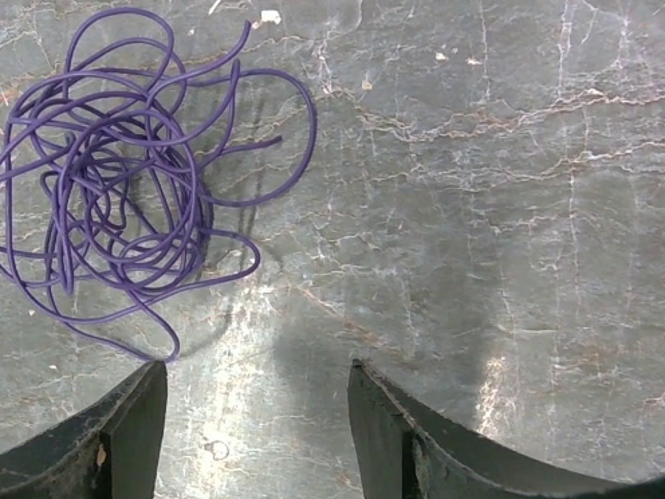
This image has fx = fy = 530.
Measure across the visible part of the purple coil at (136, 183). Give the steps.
Physical size ≈ 13.1 cm
Edges: (35, 303), (239, 63)
Size in the image = √((239 − 35)² + (303 − 63)²) = 315 px
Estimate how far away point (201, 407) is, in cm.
20.7
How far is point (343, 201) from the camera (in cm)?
18.8
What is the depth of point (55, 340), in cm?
22.6
